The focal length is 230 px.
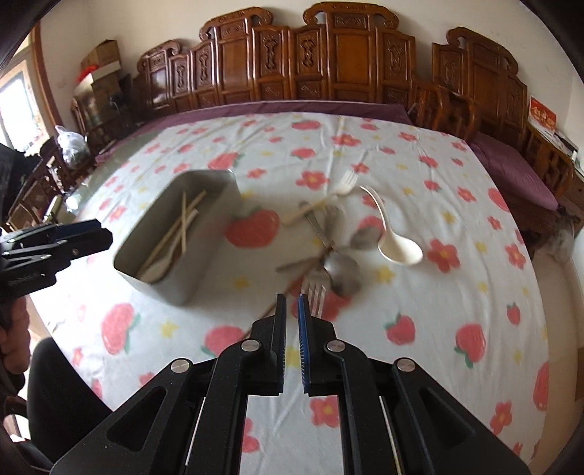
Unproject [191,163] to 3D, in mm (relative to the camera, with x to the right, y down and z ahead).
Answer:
(-238, -198, 473)

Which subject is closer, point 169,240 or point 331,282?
point 331,282

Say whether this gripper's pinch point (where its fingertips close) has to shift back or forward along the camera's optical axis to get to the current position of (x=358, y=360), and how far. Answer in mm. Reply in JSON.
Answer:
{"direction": "back", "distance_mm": 59}

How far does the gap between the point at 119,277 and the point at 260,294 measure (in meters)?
0.242

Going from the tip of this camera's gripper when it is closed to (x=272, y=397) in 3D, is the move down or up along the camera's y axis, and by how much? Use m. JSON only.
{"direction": "down", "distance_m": 0.107}

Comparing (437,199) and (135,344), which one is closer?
(135,344)

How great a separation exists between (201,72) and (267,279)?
5.162 ft

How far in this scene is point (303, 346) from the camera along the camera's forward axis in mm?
83

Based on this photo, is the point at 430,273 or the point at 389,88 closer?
the point at 430,273

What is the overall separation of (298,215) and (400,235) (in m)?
0.148

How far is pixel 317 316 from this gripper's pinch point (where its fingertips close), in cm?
10.6

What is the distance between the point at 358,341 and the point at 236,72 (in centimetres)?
150.4

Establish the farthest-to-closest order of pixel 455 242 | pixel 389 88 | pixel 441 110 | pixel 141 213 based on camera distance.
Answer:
pixel 389 88 → pixel 441 110 → pixel 141 213 → pixel 455 242

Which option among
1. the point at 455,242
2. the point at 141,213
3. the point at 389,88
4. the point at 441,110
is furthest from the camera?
the point at 389,88

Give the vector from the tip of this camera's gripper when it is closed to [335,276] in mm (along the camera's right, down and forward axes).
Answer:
(49, -3, 115)

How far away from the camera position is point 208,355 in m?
0.208

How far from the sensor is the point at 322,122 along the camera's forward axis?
1.784ft

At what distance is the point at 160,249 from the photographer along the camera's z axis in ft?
1.004

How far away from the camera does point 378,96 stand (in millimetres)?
950

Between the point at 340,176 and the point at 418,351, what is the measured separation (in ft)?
0.994

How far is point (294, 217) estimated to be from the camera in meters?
0.318

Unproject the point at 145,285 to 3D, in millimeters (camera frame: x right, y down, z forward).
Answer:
(-159, 42, 207)

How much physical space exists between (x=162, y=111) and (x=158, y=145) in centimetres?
117.5

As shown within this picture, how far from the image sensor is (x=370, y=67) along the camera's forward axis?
85.8 cm

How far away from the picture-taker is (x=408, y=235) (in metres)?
0.282

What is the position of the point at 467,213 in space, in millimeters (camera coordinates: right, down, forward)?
(306, -56, 298)

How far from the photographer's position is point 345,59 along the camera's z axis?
86.8cm
